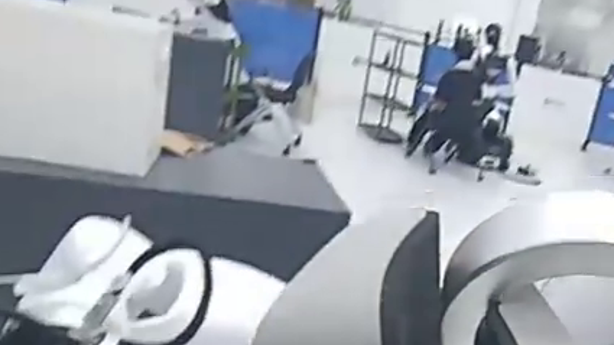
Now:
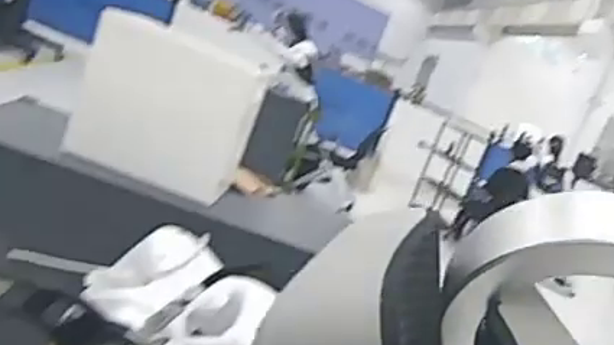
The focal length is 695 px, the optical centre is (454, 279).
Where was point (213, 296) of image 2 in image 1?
[148, 276]
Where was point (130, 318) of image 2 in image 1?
[68, 318]
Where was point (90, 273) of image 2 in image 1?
[18, 283]
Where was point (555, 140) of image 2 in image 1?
[492, 28]
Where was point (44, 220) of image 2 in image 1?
out of view
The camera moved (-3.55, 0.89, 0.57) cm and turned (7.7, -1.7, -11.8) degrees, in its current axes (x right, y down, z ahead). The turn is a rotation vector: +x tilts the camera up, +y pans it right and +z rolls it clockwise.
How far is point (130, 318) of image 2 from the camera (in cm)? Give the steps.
Same point in image 1: (68, 318)
Lens distortion: too large to triangulate
Depth: about 44.4 cm
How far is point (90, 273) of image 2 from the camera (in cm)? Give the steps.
Same point in image 1: (18, 283)
Lens distortion: too large to triangulate
Depth: about 44.6 cm
